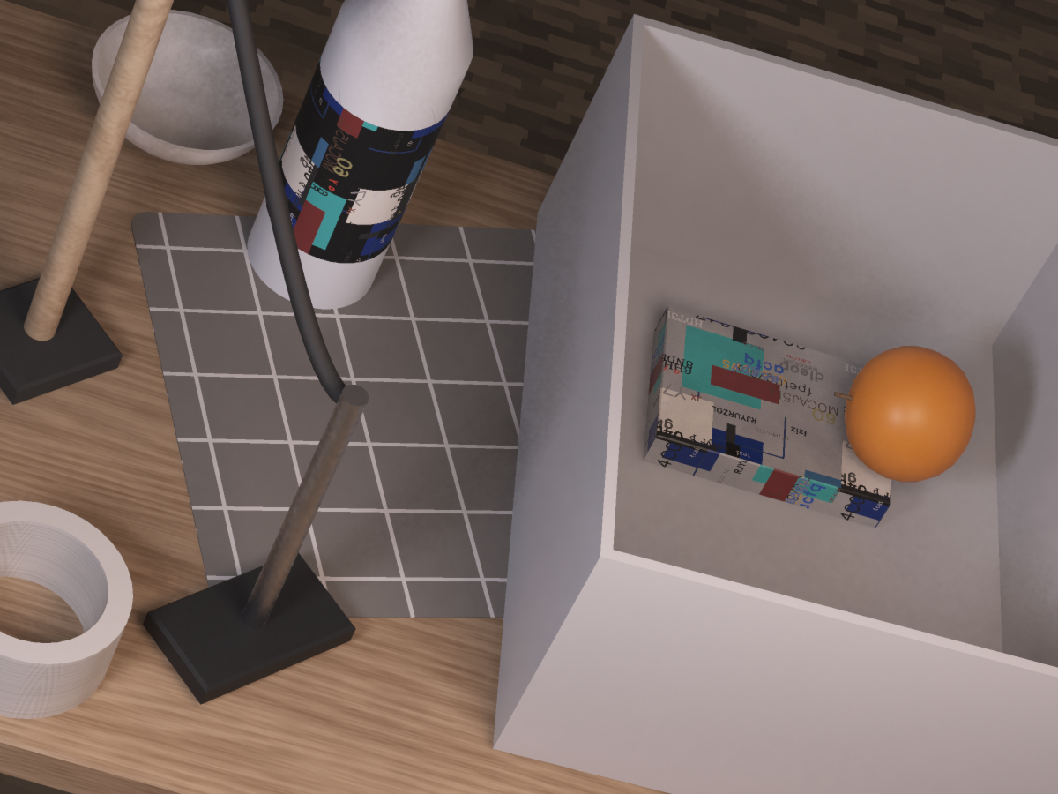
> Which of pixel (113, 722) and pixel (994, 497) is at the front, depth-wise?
pixel (113, 722)
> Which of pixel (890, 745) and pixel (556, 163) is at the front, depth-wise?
pixel (890, 745)
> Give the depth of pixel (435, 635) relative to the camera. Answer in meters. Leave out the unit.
1.98
